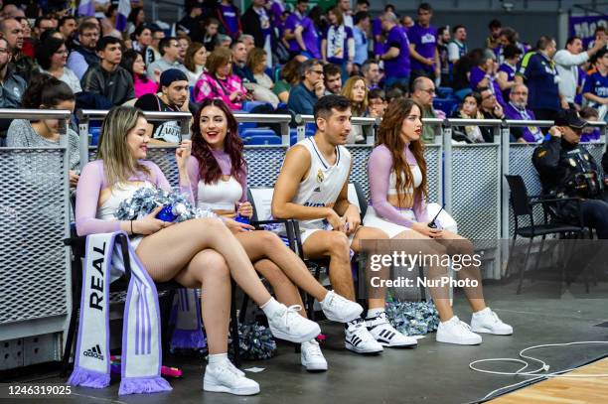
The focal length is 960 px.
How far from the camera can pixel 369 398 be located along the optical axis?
14.4ft

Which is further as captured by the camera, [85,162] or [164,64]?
[164,64]

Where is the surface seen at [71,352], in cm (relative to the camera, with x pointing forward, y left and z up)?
(506, 123, -80)

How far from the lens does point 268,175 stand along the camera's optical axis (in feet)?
20.6

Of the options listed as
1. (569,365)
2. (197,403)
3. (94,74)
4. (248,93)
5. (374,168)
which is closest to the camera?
(197,403)

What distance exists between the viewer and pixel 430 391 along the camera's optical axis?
4.54 m

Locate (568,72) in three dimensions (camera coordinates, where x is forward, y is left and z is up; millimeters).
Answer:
(12953, -3590, 1751)

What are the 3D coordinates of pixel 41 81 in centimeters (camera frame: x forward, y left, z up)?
(554, 152, 70)

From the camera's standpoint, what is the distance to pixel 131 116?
16.4 ft

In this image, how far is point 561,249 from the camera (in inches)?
342

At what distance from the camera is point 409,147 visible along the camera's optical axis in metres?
6.37

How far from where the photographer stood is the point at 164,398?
4430 millimetres

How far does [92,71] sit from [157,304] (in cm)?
348

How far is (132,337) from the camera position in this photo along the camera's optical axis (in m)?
4.52

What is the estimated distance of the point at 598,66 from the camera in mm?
12750

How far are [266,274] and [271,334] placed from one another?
448 millimetres

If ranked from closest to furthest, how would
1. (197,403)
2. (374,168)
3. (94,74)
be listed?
1. (197,403)
2. (374,168)
3. (94,74)

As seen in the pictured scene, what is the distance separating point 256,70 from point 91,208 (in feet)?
18.2

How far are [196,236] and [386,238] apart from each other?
1622 millimetres

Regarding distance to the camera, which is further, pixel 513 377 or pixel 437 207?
pixel 437 207

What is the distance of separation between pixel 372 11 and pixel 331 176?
1440 cm

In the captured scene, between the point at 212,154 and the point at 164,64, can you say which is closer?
the point at 212,154

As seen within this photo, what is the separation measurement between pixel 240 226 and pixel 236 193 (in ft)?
0.98
